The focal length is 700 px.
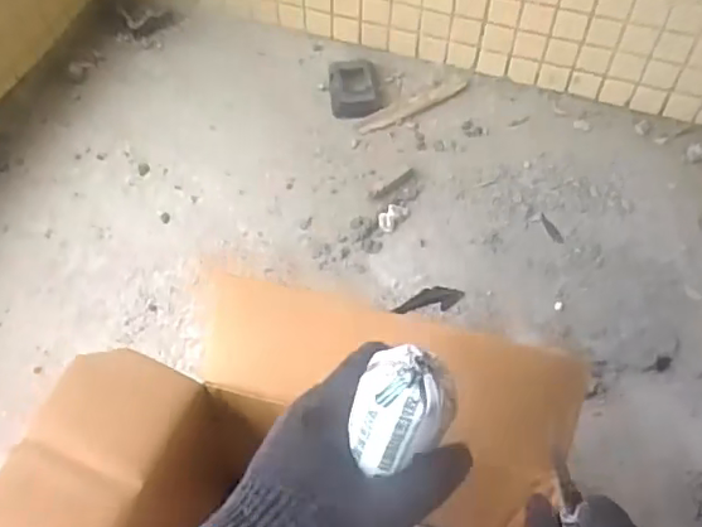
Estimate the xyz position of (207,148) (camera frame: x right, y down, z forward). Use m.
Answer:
(-0.214, -0.172, 1.050)

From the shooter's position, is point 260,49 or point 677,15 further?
point 260,49

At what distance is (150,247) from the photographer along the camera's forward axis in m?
0.96

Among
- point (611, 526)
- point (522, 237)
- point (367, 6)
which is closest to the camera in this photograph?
point (611, 526)

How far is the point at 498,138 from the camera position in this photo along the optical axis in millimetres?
1073

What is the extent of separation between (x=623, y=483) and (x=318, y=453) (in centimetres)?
57.9

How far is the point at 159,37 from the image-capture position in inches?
45.45

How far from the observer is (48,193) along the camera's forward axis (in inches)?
39.21

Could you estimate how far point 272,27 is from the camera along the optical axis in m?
1.18

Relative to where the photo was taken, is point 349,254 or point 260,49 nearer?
point 349,254

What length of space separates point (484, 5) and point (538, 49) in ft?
0.35

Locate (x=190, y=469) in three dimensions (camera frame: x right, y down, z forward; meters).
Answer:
(-0.132, 0.170, 0.583)

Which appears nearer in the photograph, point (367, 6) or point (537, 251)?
point (537, 251)

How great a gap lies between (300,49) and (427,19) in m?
0.22

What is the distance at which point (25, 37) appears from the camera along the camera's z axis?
1032 mm

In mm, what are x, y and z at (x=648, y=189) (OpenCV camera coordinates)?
(433, -107, 1026)

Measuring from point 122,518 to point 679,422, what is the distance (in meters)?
0.65

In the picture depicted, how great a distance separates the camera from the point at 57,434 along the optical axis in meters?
0.53

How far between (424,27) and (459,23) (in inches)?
2.22

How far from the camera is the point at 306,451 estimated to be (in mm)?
351

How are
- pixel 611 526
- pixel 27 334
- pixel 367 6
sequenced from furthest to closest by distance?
pixel 367 6
pixel 27 334
pixel 611 526

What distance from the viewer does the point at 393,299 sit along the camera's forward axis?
36.64 inches

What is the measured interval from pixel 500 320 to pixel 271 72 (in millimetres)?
550
